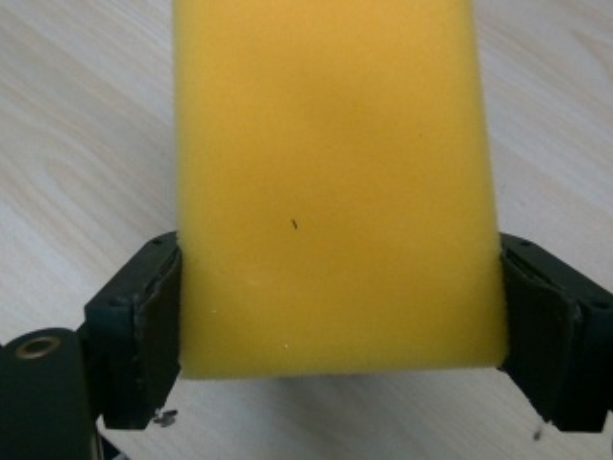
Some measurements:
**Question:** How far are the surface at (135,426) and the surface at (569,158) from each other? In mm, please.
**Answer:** Close to 191 mm.

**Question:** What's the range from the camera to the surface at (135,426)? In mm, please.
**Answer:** About 70 mm.

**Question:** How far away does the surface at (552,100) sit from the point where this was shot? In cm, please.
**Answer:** The depth is 18.6 cm.

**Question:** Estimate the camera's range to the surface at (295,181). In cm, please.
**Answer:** The camera is 8.7 cm from the surface at (295,181).

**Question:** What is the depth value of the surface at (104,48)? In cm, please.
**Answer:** Around 18.8 cm.

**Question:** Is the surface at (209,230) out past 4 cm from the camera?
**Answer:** yes

